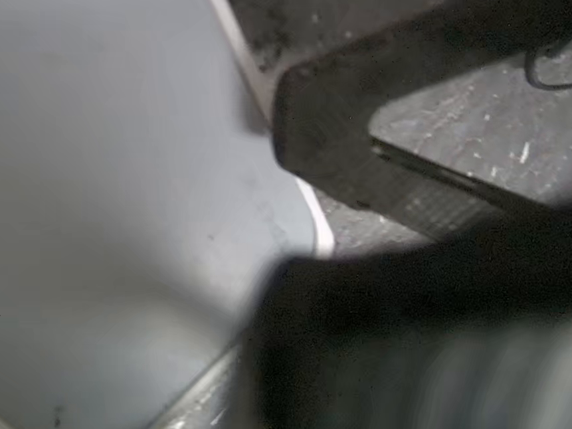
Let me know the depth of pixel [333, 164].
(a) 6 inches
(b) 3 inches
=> (b) 3 inches
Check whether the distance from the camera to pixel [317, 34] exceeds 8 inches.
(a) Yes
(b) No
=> (b) No
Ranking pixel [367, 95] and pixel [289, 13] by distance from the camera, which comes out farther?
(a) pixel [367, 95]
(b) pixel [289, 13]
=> (b) pixel [289, 13]
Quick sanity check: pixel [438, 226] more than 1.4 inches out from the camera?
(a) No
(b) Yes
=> (b) Yes
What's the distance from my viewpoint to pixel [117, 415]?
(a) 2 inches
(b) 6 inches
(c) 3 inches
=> (c) 3 inches
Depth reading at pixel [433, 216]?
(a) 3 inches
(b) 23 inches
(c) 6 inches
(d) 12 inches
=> (a) 3 inches
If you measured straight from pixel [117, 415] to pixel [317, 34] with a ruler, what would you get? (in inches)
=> 4 inches
